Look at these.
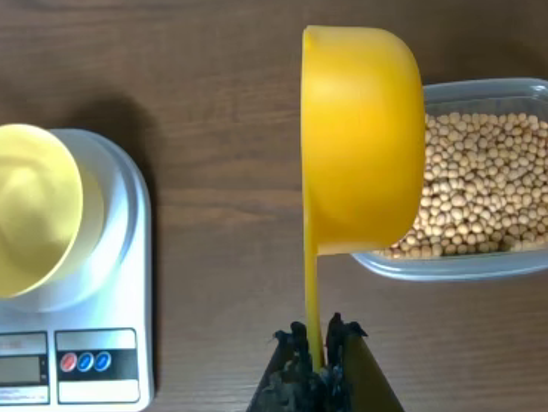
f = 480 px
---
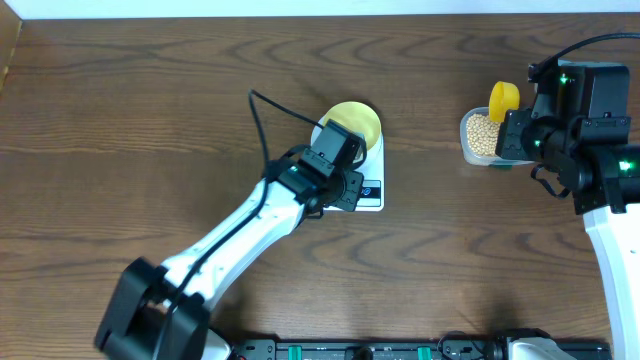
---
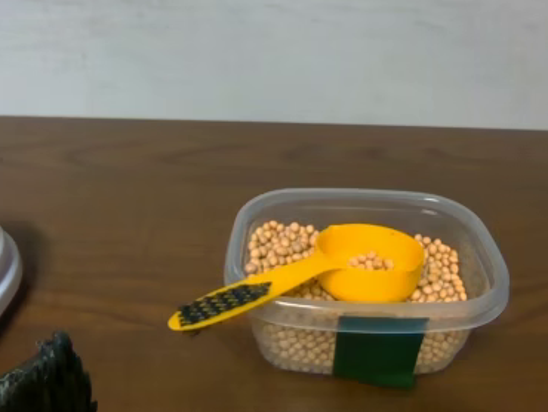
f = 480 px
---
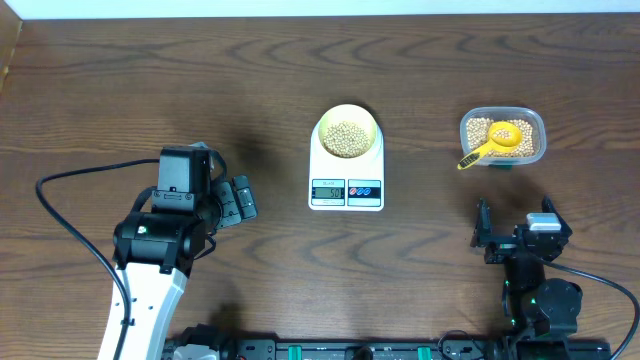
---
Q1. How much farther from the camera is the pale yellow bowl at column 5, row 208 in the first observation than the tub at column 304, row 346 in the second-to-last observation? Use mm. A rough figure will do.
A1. 100 mm.

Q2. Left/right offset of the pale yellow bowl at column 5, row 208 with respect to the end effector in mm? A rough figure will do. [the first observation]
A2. 234 mm left.

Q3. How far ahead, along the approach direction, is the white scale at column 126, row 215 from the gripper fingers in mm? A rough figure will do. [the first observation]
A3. 247 mm.

